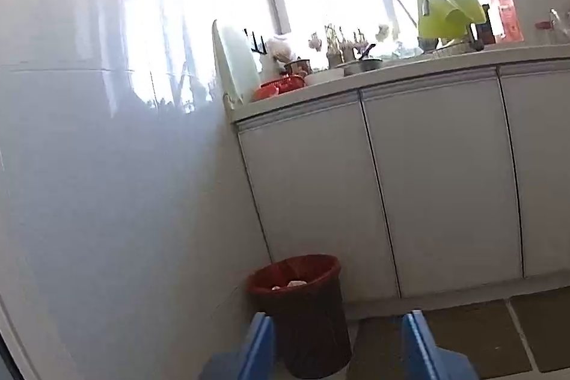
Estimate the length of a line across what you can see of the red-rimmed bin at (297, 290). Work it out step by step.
Actual size ≈ 37.0 cm
Edges: (291, 257), (306, 378)
Apparent size = sqrt((306 - 291)^2 + (378 - 257)^2) = 122 px
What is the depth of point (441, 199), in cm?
105.7
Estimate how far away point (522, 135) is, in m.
0.949
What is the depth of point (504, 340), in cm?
95.2
